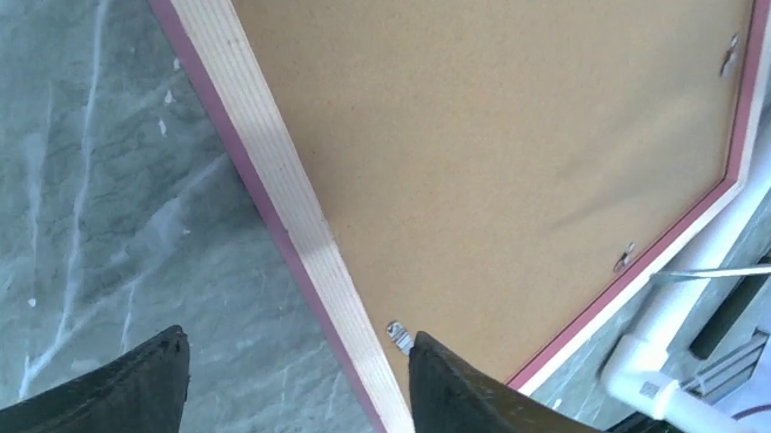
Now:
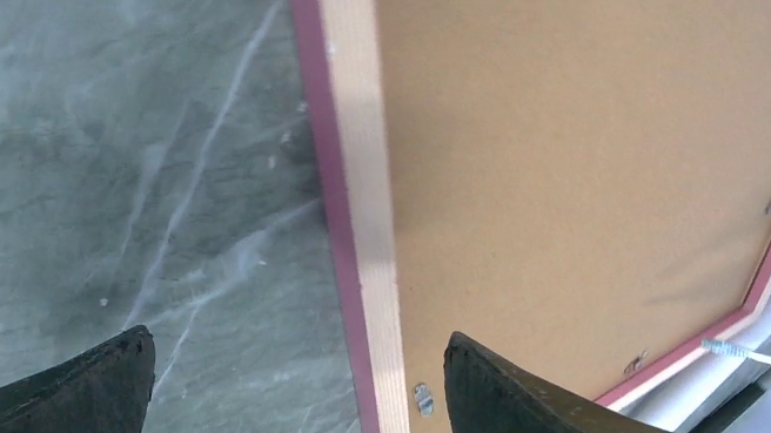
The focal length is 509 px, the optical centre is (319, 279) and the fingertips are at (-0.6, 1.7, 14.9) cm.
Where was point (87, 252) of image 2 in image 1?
out of view
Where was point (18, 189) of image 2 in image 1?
out of view
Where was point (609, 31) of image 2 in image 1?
out of view
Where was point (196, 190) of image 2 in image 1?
[92, 171]
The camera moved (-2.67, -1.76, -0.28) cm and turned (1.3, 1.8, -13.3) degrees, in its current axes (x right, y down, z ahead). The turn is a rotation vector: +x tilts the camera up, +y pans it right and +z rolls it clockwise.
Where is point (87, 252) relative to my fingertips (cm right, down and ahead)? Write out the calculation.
Same point in image 1: out of view, so can't triangulate
Depth ~ 14.6 cm
Right of the camera = (x - centre x) * depth / focal length = (87 - 319) * 14.6 / 509 = -6.7 cm
Down from the camera = (y - centre y) * depth / focal length = (252 - 279) * 14.6 / 509 = -0.8 cm
From the fingertips = (right, down, depth) - fingertips = (-6.7, -0.8, 14.6) - (-0.6, 1.7, 14.9) = (-6.1, -2.5, -0.3) cm
Between the fingers? no
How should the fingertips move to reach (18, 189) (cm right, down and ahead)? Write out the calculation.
Same point in image 1: out of view, so can't triangulate
Depth ~ 12.9 cm
Right of the camera = (x - centre x) * depth / focal length = (18 - 319) * 12.9 / 509 = -7.6 cm
Down from the camera = (y - centre y) * depth / focal length = (189 - 279) * 12.9 / 509 = -2.3 cm
From the fingertips = (right, down, depth) - fingertips = (-7.6, -2.3, 12.9) - (-0.6, 1.7, 14.9) = (-7.0, -4.0, -2.0) cm
Between the fingers? no
